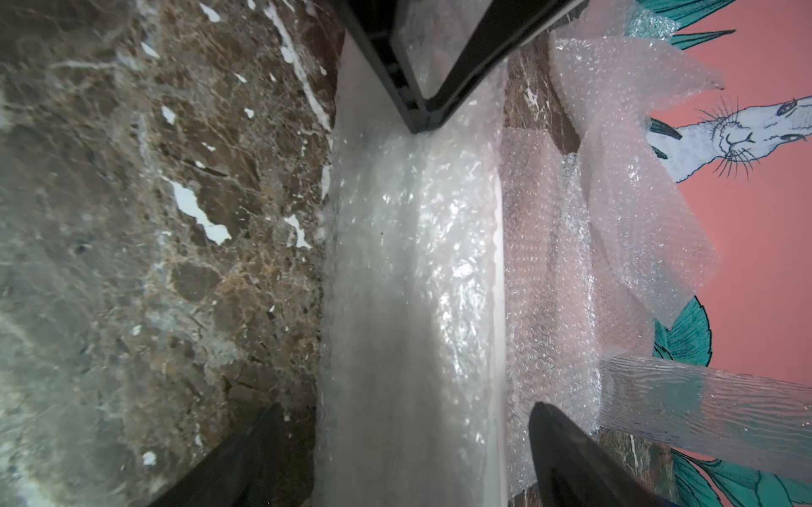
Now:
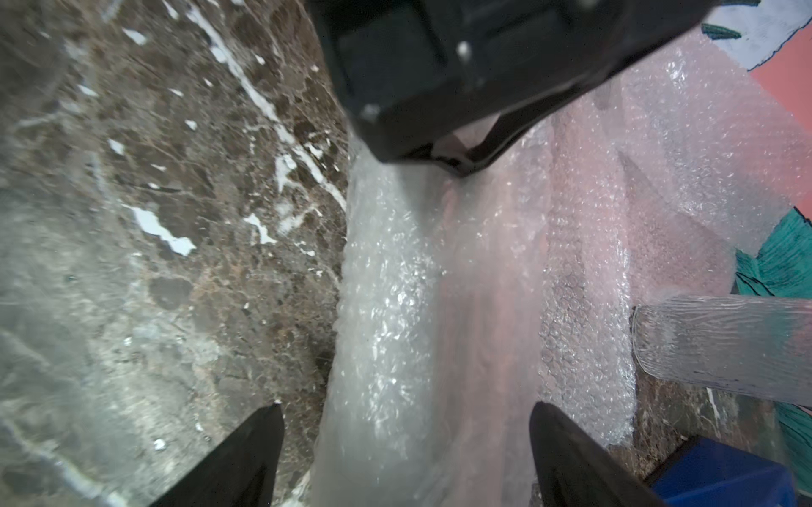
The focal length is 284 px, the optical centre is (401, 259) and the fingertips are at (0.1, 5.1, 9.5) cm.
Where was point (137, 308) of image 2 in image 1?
[155, 293]
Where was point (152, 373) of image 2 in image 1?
[157, 370]
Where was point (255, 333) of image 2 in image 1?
[276, 339]
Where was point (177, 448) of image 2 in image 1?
[168, 465]
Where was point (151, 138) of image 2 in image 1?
[206, 116]
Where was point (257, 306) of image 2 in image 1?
[282, 311]
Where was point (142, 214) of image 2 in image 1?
[181, 191]
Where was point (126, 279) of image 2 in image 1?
[149, 258]
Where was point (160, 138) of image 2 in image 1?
[216, 118]
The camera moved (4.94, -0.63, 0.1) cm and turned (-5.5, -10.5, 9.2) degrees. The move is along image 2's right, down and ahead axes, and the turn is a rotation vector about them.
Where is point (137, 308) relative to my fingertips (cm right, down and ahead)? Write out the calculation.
Match in image 1: (155, 293)
Lens distortion: small
Without the rotation = (155, 293) rotated by (5.5, 10.5, -9.2) degrees = (241, 293)
Disparity in x = 241 - 137 = 104 px
Pixels from centre = 241 - 401 = -160 px
Depth = (focal length * move right - pixels from centre * move ahead) / disparity = (284 * 4.94 - (-160) * 0.1) / 104 = (1402.96 - (-16)) / 104 = 1418.96 / 104 = 13.6 cm
Right of the camera ≈ -12.7 cm
Down from the camera ≈ 2.2 cm
Offset = (right, down, depth) - fingertips = (-12.7, 2.2, 13.6) - (0.1, 5.1, 9.5) = (-12.8, -2.9, 4.1) cm
Between the fingers? no
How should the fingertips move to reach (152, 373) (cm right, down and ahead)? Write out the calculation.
Match in image 1: (157, 370)
Lens distortion: small
Without the rotation = (157, 370) rotated by (5.5, 10.5, -9.2) degrees = (257, 357)
Disparity in x = 257 - 152 = 105 px
Pixels from centre = 257 - 401 = -144 px
Depth = (focal length * move right - pixels from centre * move ahead) / disparity = (284 * 4.94 - (-144) * 0.1) / 105 = (1402.96 - (-14.4)) / 105 = 1417.36 / 105 = 13.5 cm
Right of the camera ≈ -11.9 cm
Down from the camera ≈ 5.0 cm
Offset = (right, down, depth) - fingertips = (-11.9, 5.0, 13.5) - (0.1, 5.1, 9.5) = (-12.0, -0.1, 4.0) cm
Between the fingers? no
